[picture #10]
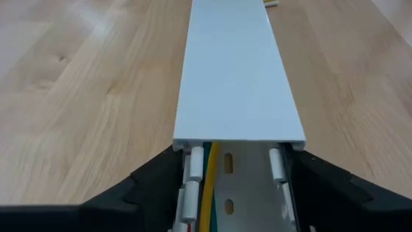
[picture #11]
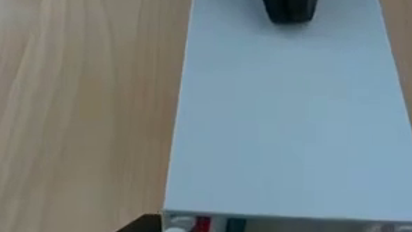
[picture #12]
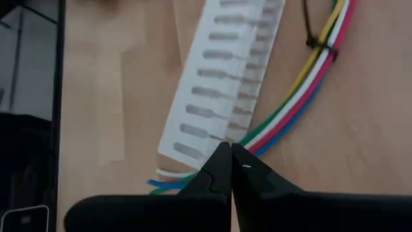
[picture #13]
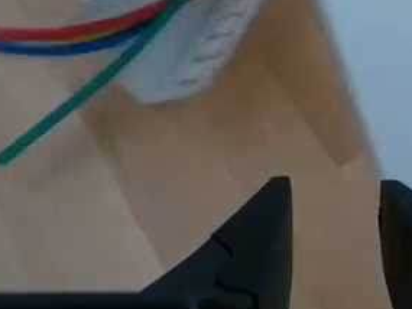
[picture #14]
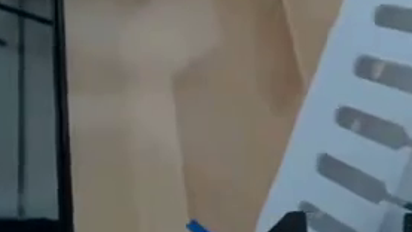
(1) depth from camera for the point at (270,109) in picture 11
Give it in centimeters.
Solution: 10.0
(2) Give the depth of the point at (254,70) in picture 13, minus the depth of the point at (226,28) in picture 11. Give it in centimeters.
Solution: 11.3
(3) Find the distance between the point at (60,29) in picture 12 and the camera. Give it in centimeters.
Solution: 34.7
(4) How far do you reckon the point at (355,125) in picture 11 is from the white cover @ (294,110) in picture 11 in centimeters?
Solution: 1.4
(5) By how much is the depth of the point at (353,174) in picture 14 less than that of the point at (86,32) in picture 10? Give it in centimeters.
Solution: 11.7
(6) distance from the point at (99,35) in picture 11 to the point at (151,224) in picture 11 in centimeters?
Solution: 10.8
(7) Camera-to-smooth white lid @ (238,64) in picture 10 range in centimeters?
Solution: 12.3
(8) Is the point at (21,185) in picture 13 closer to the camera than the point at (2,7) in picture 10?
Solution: Yep.
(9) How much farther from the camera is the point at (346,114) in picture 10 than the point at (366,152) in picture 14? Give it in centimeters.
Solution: 5.2
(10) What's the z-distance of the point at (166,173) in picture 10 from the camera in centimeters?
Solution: 7.9
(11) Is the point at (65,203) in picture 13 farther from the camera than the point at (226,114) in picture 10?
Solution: Yep.
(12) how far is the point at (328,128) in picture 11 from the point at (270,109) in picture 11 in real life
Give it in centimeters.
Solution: 1.3
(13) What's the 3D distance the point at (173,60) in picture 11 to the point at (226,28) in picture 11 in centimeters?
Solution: 6.1
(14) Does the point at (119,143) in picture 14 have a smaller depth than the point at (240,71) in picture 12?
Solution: Nope.
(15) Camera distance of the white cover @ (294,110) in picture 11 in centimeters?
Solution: 10.0
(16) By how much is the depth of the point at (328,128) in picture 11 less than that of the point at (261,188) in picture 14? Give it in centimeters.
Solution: 11.9
